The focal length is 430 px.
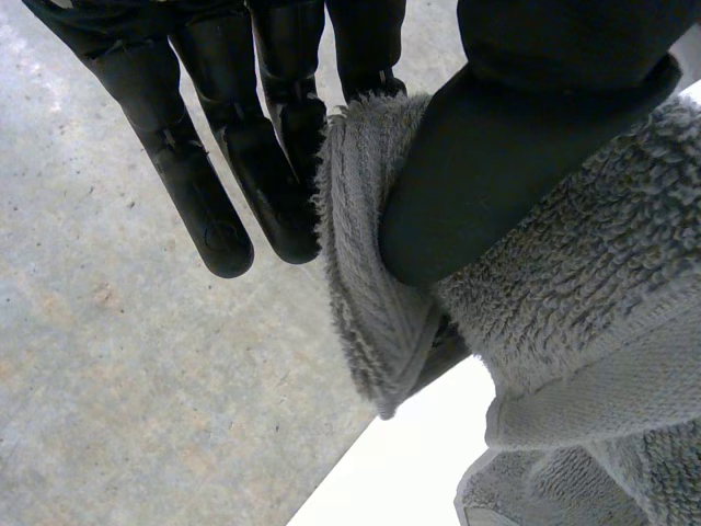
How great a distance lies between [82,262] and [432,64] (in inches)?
28.07

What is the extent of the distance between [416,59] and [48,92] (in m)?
0.636

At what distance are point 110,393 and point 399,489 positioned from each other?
0.397 metres

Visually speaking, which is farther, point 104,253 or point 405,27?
point 405,27

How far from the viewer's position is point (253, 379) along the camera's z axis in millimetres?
624

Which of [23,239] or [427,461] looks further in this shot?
[23,239]

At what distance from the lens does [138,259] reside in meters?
0.623

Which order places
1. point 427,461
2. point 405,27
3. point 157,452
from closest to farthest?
point 427,461, point 157,452, point 405,27

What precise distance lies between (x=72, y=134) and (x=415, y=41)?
2.092ft

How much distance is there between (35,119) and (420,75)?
655 mm

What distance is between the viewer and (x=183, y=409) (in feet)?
1.940

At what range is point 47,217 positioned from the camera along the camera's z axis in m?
0.605

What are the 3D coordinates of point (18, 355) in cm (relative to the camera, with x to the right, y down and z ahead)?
(-43.6, 11.6, 55.6)

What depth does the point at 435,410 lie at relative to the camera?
0.550m

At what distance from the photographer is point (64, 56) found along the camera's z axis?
66.7 cm

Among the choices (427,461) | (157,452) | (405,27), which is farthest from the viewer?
(405,27)

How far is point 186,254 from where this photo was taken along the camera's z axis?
0.642m

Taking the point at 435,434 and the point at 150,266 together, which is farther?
the point at 150,266

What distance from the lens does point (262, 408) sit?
618 mm

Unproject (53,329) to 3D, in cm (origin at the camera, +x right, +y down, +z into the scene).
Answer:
(-40.2, 8.5, 57.4)

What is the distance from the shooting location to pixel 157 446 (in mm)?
573

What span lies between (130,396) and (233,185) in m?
0.342

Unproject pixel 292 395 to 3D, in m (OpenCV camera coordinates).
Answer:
(-0.086, 0.189, 0.633)
